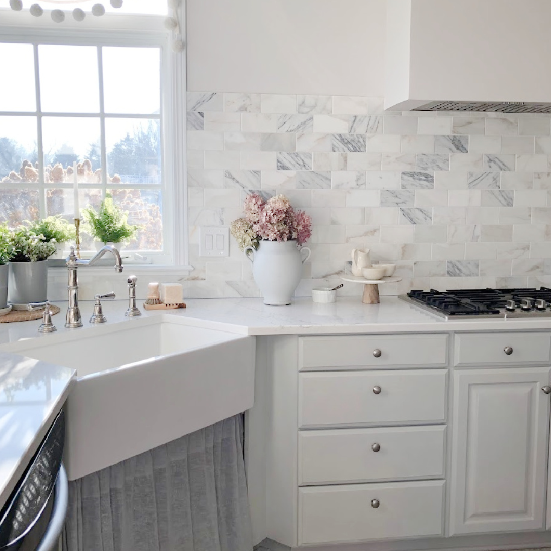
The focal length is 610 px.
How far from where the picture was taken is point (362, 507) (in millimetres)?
2236

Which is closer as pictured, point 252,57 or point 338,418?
point 338,418

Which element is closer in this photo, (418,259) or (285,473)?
(285,473)

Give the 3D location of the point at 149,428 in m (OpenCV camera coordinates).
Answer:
(-0.36, 0.44, 1.75)

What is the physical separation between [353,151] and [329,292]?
0.66 m

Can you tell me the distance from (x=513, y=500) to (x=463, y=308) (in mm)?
753

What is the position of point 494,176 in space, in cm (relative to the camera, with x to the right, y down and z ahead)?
(101, -46, 283)

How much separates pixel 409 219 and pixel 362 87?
24.8 inches

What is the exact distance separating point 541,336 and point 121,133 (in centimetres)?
191

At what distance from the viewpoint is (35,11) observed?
2505mm

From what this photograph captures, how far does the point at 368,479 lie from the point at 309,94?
1623 millimetres

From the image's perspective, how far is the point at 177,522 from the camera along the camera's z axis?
1911mm

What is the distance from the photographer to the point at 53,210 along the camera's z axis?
2.68 m

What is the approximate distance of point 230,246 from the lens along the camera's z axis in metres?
2.72

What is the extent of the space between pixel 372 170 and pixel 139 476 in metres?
1.66

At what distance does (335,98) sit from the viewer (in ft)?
8.91

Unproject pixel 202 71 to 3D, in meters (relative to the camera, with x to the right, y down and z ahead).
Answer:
(-0.31, -0.88, 2.64)

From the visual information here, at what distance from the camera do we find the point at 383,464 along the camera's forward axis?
2230 mm

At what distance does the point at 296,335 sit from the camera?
2.15 meters

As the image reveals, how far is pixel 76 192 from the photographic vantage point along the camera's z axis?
235 centimetres

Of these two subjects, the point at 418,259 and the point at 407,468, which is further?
the point at 418,259
